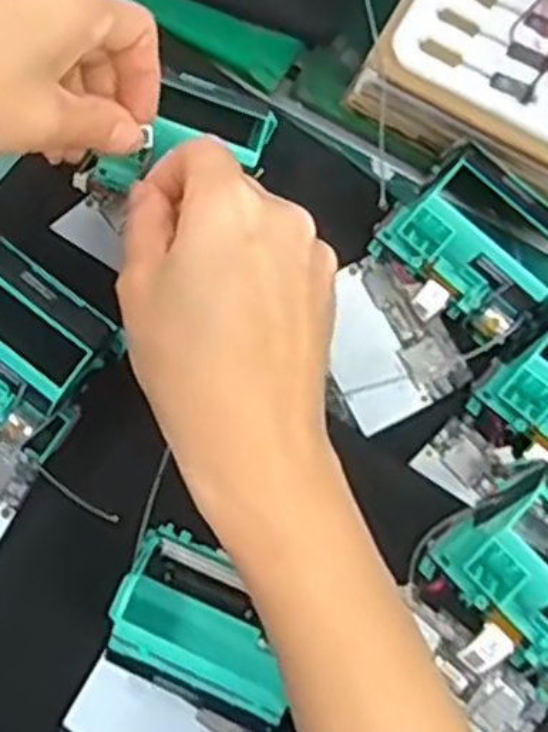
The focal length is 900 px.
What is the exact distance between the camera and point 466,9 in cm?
35.9

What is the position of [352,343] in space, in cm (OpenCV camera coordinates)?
(3.3, -1.2, 40.4)

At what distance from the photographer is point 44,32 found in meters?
0.284

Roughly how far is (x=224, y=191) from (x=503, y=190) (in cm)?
13.7

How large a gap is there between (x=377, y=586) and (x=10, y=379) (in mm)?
151

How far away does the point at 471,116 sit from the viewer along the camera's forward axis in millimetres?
365

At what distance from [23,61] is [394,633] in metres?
0.216

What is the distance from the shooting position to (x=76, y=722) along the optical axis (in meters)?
0.372

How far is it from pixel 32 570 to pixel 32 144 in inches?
7.38

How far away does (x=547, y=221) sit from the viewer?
1.241ft

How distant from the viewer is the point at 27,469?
1.200 feet

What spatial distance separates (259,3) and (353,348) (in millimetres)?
167

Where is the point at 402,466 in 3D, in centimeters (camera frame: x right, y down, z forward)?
(5.2, 3.9, 40.2)

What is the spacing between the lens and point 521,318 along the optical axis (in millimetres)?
387

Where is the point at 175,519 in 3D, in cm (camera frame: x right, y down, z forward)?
(-4.0, 5.8, 37.1)

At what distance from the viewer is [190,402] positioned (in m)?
0.289

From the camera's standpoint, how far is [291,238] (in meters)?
0.303
